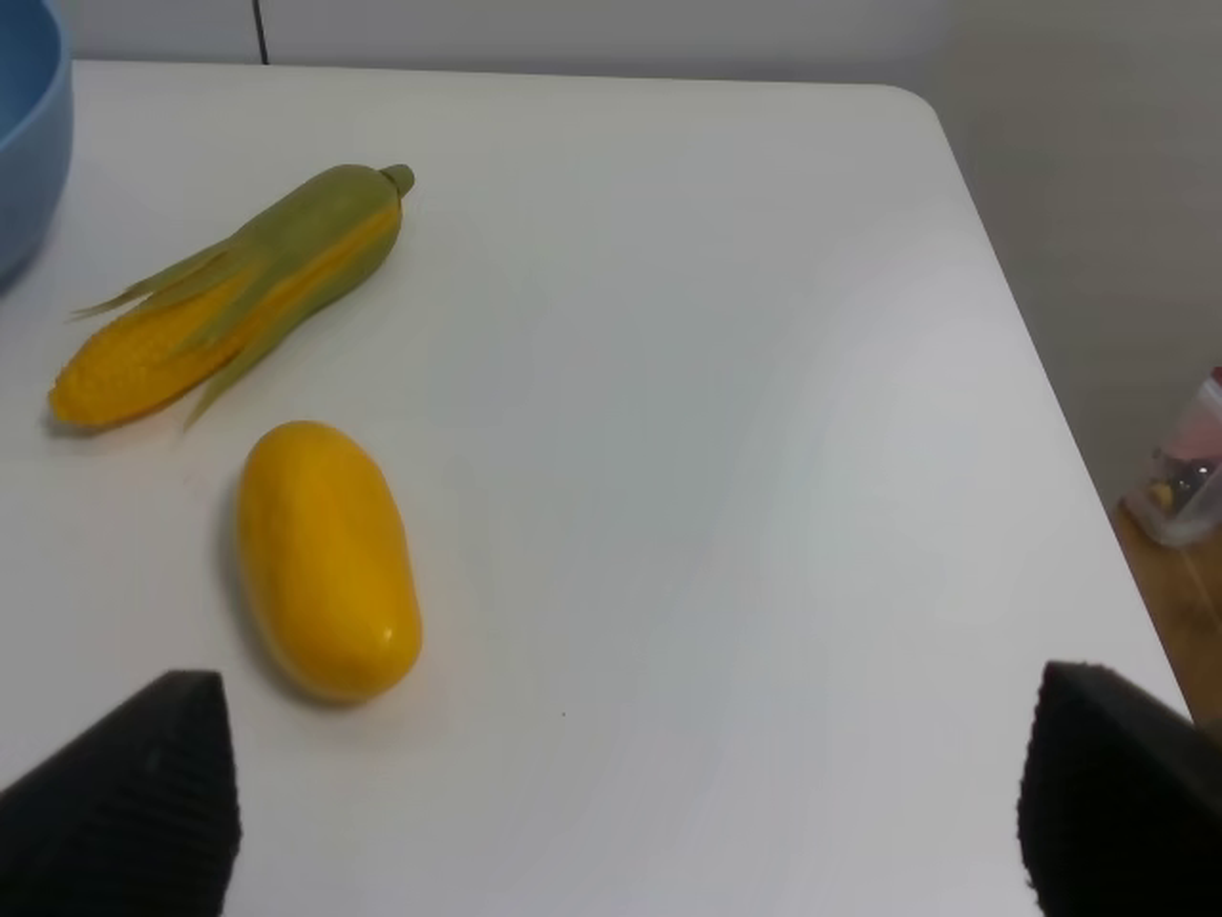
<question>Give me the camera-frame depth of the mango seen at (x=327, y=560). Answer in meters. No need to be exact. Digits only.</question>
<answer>0.38</answer>
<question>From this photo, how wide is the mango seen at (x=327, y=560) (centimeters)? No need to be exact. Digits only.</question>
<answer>6</answer>
